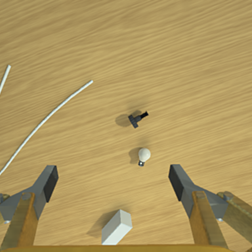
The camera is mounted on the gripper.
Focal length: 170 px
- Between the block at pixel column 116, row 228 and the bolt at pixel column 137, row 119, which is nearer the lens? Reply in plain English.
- That would be the bolt.
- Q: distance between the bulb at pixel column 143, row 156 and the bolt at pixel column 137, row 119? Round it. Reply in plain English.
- Roughly 0.09 metres in a straight line.
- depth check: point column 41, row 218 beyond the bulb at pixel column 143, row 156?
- Yes.
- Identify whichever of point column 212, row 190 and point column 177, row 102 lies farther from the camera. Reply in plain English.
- Point column 212, row 190 is further.
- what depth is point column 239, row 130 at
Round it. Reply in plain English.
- About 0.39 metres.
